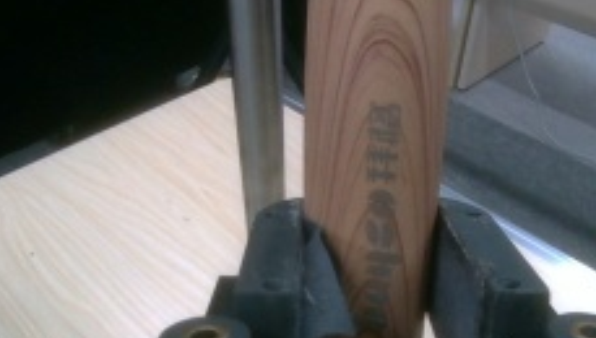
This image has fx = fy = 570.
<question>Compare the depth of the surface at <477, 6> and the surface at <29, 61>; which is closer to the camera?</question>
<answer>the surface at <29, 61></answer>
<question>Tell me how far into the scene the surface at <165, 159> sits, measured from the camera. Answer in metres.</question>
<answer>It's 0.624 meters away.</answer>
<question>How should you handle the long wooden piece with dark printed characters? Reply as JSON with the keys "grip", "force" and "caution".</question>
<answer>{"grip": "hold it by its two long sides", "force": "firm but moderate", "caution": "avoid scraping the printed face"}</answer>
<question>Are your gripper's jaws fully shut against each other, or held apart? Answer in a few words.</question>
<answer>Held apart, partly open.</answer>
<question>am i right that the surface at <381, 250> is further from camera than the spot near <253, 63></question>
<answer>No.</answer>
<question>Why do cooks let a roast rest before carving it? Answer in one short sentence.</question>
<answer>Resting helps the meat keep more of its juices when it is cut.</answer>
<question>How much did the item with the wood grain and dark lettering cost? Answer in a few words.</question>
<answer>Can't tell from the photo.</answer>
